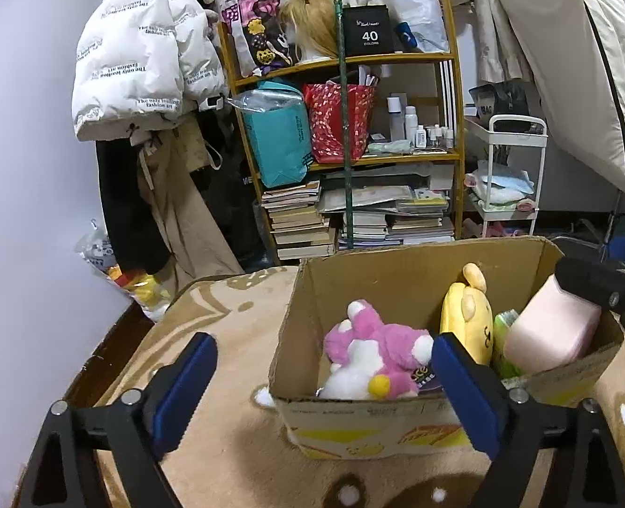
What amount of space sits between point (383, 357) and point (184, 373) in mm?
160

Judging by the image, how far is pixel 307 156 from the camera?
86.5cm

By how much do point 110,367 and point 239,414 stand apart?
1001 millimetres

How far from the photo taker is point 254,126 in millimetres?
776

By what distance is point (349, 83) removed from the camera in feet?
2.444

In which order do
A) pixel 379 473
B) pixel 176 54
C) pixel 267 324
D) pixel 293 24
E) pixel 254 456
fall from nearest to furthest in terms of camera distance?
pixel 379 473 → pixel 254 456 → pixel 267 324 → pixel 176 54 → pixel 293 24

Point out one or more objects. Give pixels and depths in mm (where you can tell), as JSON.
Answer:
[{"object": "pink soft cushion", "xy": [550, 330], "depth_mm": 135}, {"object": "open cardboard box", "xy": [403, 278], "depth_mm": 255}, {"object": "crowded wooden bookshelf", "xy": [406, 158], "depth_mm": 821}, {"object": "yellow plush", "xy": [464, 316], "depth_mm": 203}, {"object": "white trolley", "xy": [507, 174], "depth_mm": 742}, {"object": "leaning mattress", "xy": [586, 52]}]

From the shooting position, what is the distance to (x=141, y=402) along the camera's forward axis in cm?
6.4

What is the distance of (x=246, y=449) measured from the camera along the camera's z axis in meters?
0.210

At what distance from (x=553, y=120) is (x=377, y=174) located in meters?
0.690

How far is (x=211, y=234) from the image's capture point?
37.46 inches

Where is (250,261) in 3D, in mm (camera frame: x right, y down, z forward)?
(-249, 31, 1141)

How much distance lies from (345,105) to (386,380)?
0.732 metres

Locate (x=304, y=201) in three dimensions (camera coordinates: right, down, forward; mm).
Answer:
(-27, -169, 925)

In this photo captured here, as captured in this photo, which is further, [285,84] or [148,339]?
[285,84]

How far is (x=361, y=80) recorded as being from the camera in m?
0.728

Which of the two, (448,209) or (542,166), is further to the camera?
(448,209)

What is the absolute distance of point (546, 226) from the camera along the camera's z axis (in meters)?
1.053
